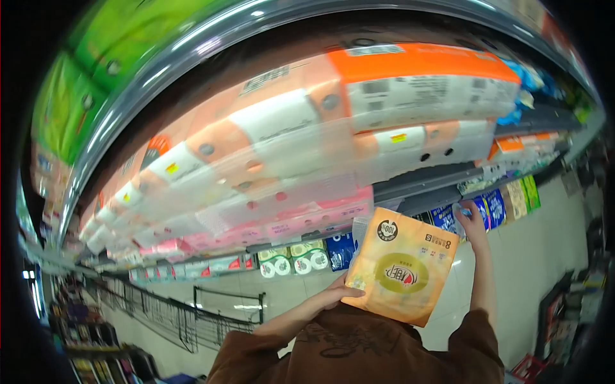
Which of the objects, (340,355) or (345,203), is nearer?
(340,355)

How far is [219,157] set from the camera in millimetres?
195

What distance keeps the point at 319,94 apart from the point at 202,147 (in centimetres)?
13.0

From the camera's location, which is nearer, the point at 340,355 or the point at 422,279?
the point at 340,355

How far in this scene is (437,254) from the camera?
42.6 centimetres

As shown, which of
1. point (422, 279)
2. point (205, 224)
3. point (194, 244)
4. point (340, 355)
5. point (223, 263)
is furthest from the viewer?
point (223, 263)

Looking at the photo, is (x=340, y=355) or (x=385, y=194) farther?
(x=385, y=194)

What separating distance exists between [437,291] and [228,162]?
53.6cm

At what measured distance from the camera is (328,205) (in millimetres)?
457

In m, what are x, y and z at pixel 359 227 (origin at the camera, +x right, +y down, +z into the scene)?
(0.117, 0.058, 0.536)

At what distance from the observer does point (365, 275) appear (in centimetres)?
45.8

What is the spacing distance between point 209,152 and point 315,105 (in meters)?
0.122

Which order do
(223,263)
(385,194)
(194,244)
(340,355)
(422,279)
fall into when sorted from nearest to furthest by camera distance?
(340,355)
(422,279)
(194,244)
(385,194)
(223,263)

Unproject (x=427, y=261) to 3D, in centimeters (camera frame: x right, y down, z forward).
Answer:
(28.0, 14.0, 43.0)

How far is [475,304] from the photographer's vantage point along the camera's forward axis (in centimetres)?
33.1

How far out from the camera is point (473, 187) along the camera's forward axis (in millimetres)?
815

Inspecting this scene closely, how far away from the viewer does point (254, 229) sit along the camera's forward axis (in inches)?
19.26

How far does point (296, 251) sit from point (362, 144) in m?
1.028

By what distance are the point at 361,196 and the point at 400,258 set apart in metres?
0.186

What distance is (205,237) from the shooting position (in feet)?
1.634

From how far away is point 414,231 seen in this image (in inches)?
17.93

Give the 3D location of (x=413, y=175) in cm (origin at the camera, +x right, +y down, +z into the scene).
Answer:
(31.6, -10.2, 59.1)

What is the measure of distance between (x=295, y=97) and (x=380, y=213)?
15.25 inches
